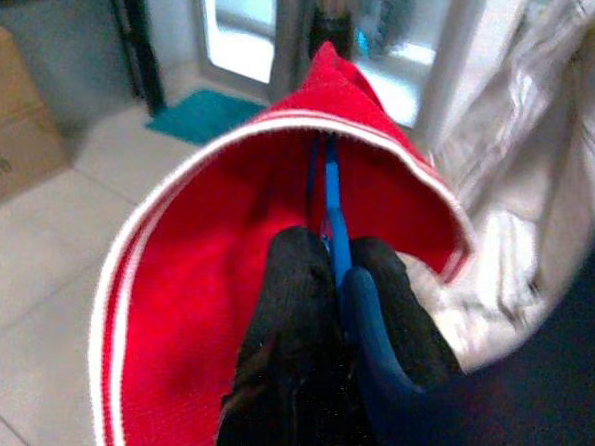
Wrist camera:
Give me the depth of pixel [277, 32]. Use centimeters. 109.6 centimeters.
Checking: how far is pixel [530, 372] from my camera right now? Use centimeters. 5.3 centimeters.
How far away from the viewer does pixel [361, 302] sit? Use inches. 2.6 inches.
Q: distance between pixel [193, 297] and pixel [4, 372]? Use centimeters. 95.1 centimeters.
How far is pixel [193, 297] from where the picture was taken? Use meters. 0.115 meters.
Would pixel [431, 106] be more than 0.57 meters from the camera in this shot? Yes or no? Yes.
